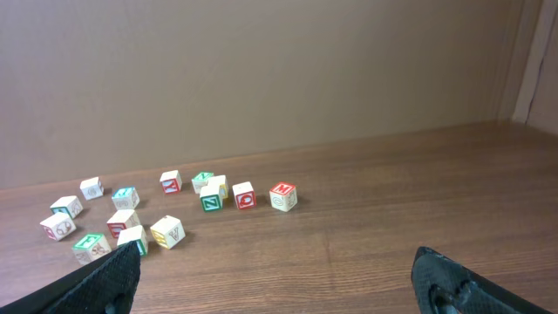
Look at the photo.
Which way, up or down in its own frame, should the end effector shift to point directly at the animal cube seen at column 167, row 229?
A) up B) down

B

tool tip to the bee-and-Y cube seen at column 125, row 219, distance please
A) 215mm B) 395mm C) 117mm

B

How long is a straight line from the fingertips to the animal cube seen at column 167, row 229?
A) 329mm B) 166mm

A

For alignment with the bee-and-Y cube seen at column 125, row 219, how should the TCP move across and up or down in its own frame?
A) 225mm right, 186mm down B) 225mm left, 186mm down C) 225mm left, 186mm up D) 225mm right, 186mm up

B

